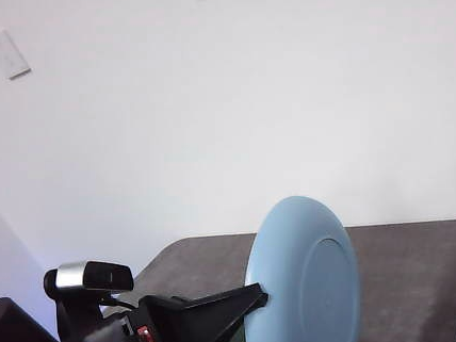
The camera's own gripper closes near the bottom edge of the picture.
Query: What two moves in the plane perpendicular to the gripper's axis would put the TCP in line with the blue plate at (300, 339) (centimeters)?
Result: 0.8 centimeters right and 14.0 centimeters down should do it.
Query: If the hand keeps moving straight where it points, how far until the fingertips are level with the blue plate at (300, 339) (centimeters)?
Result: That'd be 20.9 centimeters.
